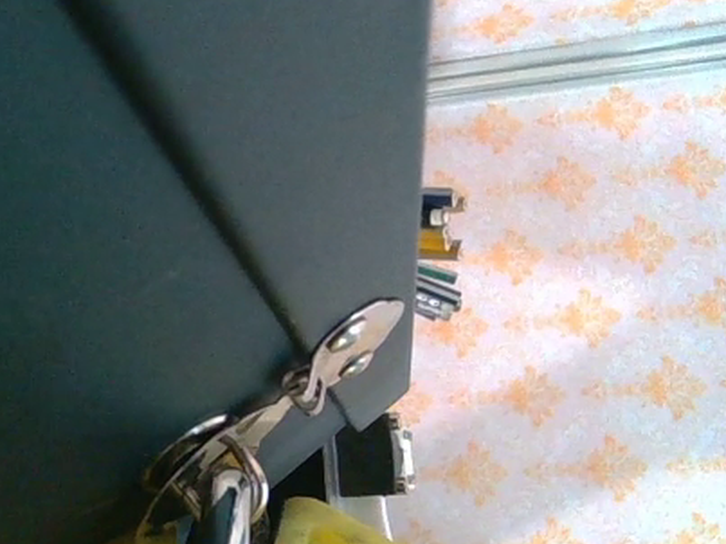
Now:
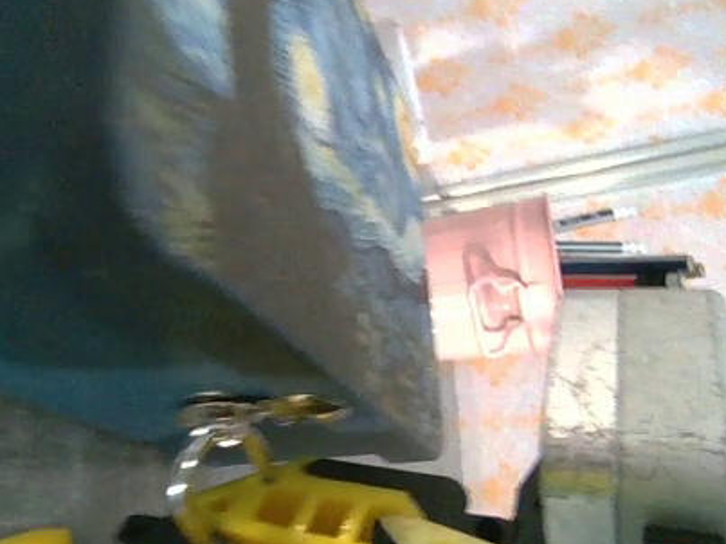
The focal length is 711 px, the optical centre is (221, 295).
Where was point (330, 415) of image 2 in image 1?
moved
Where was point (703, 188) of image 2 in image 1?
[474, 112]
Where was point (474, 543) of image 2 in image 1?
on the gripper
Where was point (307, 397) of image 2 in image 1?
moved
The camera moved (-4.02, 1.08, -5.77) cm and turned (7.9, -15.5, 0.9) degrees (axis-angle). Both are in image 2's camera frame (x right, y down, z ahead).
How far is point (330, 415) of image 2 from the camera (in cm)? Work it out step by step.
In image 1: it moved, so can't triangulate
Depth by eye: about 15.3 cm
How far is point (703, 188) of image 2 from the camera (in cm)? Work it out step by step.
In image 1: (474, 112)
Lens distortion: small
With the camera's turn undone = (474, 112) rotated by (-7.9, 15.5, -0.9) degrees = (706, 189)
Shift in x = 706 - 703 = 3 px, too small to triangulate
Depth by eye: about 74.1 cm
